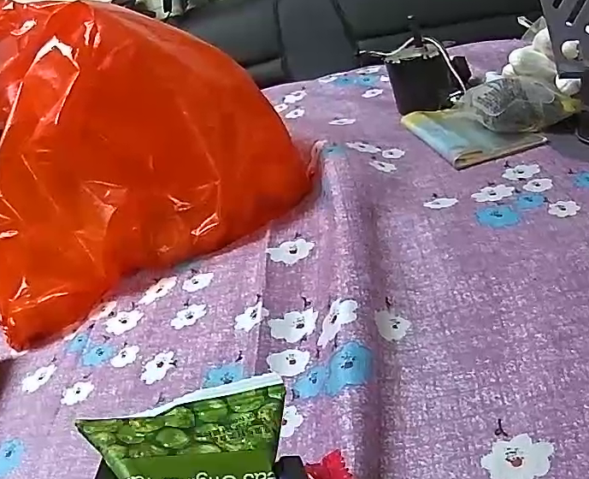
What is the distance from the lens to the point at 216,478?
100 millimetres

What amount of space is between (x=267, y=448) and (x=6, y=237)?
274 millimetres

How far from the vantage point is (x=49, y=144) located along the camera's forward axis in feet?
0.97

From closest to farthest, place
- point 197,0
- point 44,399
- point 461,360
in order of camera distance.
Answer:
1. point 461,360
2. point 44,399
3. point 197,0

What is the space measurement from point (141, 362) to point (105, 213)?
0.10 meters

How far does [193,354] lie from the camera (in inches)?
10.44

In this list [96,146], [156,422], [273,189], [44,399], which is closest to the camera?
[156,422]

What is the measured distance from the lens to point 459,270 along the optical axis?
0.867 feet

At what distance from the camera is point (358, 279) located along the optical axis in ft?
0.83

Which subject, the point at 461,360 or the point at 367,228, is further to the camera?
the point at 367,228

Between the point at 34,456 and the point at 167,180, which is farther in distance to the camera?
the point at 167,180

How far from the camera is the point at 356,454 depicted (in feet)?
0.57

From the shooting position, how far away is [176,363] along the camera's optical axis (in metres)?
0.26

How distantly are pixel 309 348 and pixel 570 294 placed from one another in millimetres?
130

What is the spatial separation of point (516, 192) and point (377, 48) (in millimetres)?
1143

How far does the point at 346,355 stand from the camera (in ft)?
0.69

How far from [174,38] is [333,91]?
9.55 inches

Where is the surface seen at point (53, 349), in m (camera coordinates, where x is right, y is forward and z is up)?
(-0.158, 0.313, -0.070)

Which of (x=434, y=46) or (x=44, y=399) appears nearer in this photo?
(x=44, y=399)

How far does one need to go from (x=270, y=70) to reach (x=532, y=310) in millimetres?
1311

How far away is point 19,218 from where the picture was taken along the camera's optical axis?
30.7 centimetres

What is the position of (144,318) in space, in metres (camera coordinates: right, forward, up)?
(-0.091, 0.306, -0.047)

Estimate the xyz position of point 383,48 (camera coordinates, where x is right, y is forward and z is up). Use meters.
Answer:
(0.251, 1.338, 0.514)
